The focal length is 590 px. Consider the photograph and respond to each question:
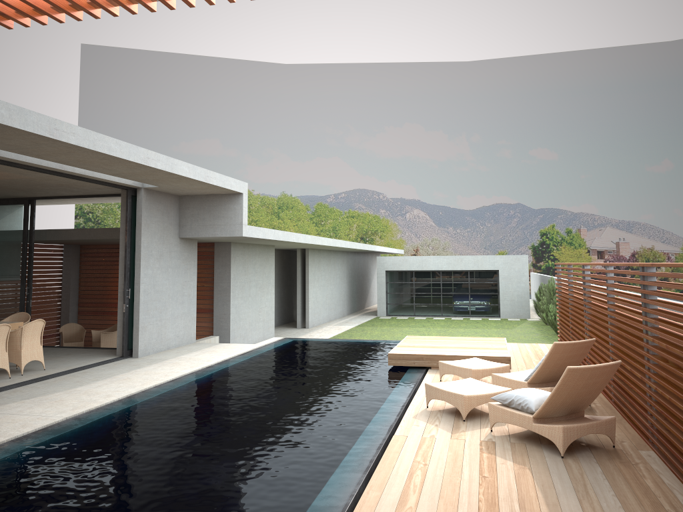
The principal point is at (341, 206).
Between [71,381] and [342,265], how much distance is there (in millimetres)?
18860

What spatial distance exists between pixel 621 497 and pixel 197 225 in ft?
32.8

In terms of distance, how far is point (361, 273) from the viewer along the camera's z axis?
31.5 metres

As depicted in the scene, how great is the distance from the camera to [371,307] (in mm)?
33352

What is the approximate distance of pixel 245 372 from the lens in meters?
9.70

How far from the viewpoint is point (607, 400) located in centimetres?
750

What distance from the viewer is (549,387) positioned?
22.7 ft

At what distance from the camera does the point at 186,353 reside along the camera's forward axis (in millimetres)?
11812

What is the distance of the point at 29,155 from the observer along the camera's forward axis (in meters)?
8.07

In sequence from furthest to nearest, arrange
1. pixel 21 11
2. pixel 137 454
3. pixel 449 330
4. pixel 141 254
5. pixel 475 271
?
pixel 475 271 → pixel 449 330 → pixel 141 254 → pixel 137 454 → pixel 21 11

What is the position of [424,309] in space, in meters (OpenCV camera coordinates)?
(3.81, 4.74, 27.06)

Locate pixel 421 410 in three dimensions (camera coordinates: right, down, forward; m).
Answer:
(0.96, 2.44, 7.06)

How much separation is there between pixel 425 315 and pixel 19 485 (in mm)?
23303

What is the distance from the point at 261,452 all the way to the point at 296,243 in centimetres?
1165

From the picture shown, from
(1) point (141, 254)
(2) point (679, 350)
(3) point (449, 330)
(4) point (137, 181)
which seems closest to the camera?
(2) point (679, 350)

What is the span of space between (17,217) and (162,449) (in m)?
9.43

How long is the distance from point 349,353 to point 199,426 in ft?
18.2

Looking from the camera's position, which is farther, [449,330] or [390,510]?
[449,330]

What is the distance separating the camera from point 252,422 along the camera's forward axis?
21.7ft

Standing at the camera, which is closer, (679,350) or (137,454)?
(679,350)

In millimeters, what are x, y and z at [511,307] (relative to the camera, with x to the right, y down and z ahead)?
(7523, 4466, 26022)

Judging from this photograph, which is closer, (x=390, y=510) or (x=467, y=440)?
(x=390, y=510)

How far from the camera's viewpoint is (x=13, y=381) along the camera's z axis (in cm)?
886
